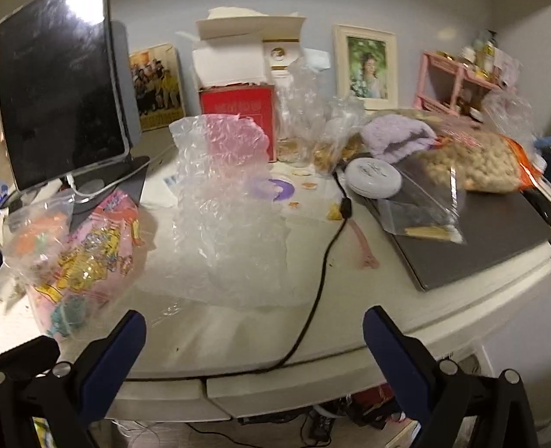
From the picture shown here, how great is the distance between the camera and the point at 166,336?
0.678 feet

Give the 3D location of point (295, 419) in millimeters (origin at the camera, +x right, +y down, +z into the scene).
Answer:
(85, 671, 738)

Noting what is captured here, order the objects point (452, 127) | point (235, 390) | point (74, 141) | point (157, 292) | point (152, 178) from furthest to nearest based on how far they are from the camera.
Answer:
point (152, 178) → point (452, 127) → point (74, 141) → point (157, 292) → point (235, 390)

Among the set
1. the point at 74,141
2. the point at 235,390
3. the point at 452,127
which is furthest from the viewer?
the point at 452,127

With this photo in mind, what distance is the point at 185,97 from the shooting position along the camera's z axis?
0.58 m

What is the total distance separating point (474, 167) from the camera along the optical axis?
30.4 cm

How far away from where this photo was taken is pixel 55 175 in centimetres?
29.3

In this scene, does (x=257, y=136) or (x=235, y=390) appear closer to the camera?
(x=235, y=390)

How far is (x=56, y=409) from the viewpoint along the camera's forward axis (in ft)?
0.13

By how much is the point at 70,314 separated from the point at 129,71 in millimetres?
319

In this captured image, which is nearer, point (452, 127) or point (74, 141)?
point (74, 141)

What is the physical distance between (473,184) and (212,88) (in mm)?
398

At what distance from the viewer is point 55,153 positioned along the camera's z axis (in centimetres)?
28.1

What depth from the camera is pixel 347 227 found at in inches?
11.94

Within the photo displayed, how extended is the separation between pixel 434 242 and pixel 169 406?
0.33 meters

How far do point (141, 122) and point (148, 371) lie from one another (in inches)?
22.63

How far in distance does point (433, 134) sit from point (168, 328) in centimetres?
39.4

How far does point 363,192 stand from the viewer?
306 mm

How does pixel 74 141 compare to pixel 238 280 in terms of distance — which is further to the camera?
pixel 74 141

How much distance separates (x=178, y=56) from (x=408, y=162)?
1.766ft

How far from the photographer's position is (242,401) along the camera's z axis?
0.21 metres

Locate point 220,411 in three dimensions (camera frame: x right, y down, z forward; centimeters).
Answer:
(-5.6, 20.3, 23.2)

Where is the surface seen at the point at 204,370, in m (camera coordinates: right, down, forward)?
(-0.057, 0.122, 0.191)
